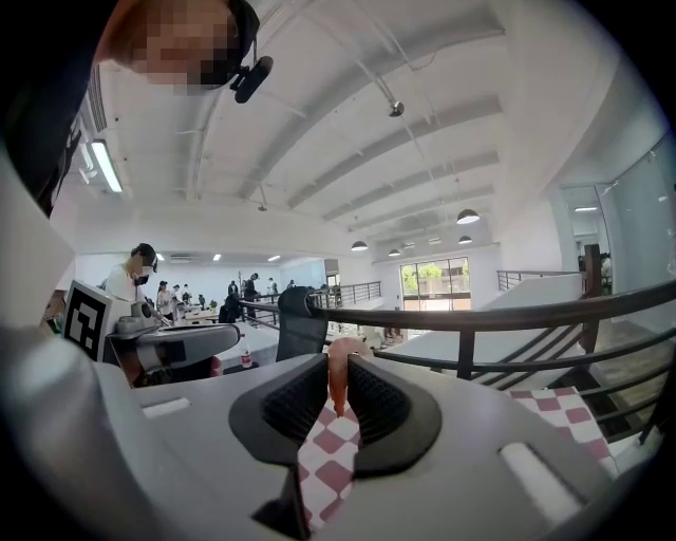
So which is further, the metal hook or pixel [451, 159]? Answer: not in frame
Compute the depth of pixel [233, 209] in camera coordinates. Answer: about 3.43 metres
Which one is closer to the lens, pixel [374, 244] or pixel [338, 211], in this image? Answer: pixel [338, 211]
